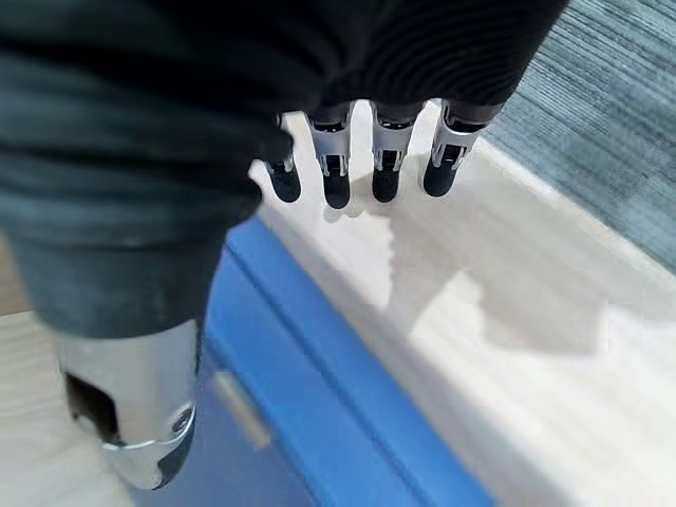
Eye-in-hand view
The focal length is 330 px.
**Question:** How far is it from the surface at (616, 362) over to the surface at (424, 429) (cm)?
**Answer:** 6.9

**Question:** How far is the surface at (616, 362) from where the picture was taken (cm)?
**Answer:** 11.2

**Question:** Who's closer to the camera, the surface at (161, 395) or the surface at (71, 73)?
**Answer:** surface at (71, 73)

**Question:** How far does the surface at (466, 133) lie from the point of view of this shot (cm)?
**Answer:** 10.9

